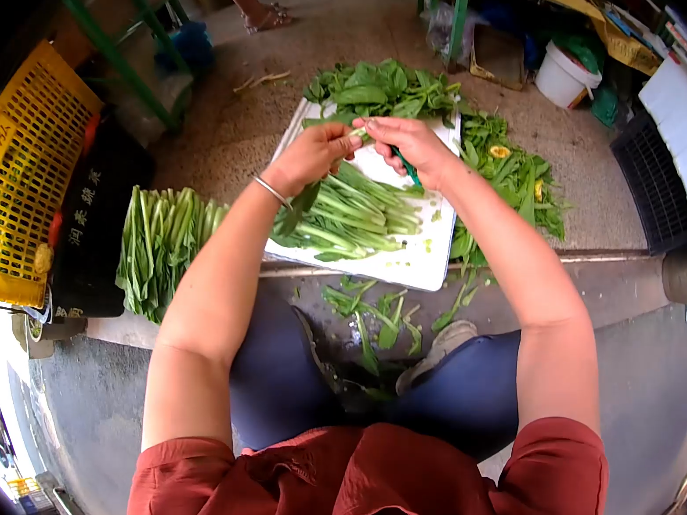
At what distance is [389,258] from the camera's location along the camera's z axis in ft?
1.724

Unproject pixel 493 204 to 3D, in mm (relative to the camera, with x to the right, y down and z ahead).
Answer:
(157, -58, 250)

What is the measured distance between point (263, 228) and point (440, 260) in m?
0.360

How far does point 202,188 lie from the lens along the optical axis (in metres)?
0.666

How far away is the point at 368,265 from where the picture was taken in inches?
20.64

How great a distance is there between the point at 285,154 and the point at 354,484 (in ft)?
1.075

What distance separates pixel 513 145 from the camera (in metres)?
0.609

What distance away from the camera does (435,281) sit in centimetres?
49.3

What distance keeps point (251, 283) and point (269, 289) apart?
1.538ft

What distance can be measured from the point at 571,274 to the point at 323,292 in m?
0.777

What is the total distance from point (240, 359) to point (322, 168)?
252mm

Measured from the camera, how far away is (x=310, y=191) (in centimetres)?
35.0

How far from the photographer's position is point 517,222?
0.236 m

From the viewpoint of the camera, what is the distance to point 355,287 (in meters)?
0.677

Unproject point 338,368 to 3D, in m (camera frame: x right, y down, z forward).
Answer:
(-0.016, 0.311, 0.714)

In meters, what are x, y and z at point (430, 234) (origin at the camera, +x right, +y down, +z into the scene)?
(0.174, -0.047, 0.523)

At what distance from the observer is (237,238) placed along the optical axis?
247 mm
